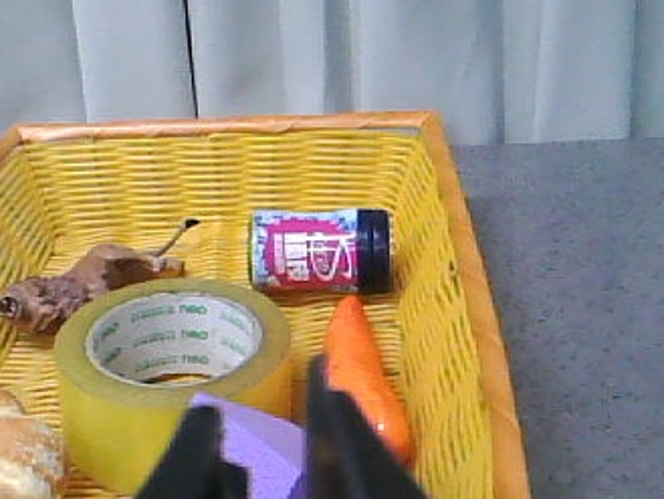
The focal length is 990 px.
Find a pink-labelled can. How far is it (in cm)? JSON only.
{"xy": [301, 249], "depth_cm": 54.6}
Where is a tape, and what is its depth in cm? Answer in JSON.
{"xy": [166, 340], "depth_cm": 50.9}
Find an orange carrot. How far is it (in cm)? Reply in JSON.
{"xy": [354, 366], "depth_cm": 45.9}
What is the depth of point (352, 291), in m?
0.556
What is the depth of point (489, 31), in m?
0.735
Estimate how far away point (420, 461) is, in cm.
42.5
